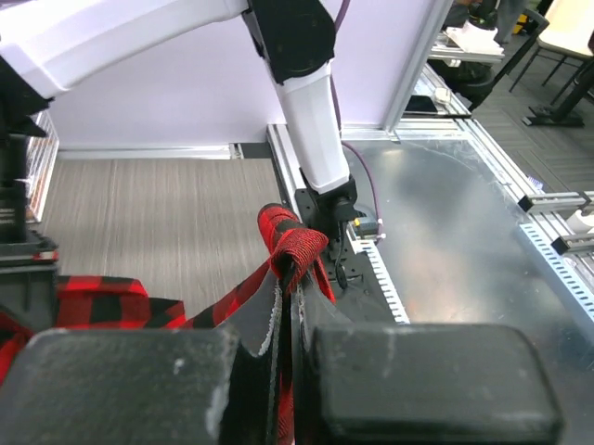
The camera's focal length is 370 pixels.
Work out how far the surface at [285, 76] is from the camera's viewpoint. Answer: 13.1 in.
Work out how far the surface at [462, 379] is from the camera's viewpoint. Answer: 1.2 in.
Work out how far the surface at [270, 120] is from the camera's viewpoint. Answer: 31.9 in.
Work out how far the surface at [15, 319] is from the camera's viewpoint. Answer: 13.7 in.
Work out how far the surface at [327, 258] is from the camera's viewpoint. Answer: 23.4 in.
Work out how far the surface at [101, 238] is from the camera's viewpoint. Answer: 21.9 in.
